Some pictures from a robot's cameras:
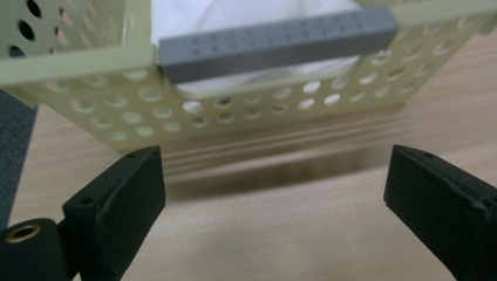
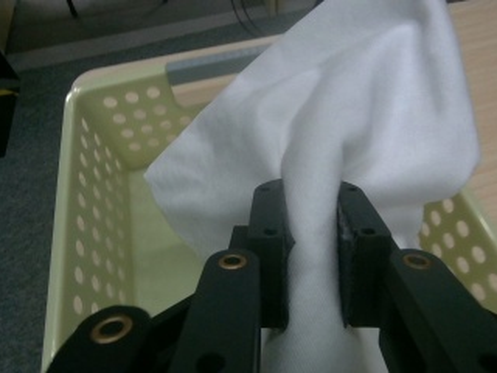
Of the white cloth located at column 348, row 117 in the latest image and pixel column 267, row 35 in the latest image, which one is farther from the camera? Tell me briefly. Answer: Pixel column 267, row 35 in the latest image is more distant.
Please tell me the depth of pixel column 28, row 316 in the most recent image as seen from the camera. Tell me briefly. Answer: Its depth is about 901 millimetres.
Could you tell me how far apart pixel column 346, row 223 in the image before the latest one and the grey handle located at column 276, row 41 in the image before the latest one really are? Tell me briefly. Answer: About 104 millimetres, straight-line.
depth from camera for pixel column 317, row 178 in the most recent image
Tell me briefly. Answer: The depth is 91 millimetres.
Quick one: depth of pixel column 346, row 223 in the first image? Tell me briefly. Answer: Close to 137 millimetres.
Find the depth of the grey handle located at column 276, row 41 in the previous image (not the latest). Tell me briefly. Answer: Around 82 millimetres.
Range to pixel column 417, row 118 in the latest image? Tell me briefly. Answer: Maybe 112 millimetres.
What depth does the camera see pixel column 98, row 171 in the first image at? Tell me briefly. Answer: Around 155 millimetres.
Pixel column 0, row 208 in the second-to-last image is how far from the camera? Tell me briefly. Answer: Close to 821 millimetres.
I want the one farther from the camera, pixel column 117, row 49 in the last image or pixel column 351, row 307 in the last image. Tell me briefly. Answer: Pixel column 117, row 49 in the last image is farther.
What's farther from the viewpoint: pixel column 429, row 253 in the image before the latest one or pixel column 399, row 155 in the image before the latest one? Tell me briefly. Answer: Pixel column 429, row 253 in the image before the latest one sits farther back.
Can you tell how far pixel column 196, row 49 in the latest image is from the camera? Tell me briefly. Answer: About 1449 millimetres from the camera.
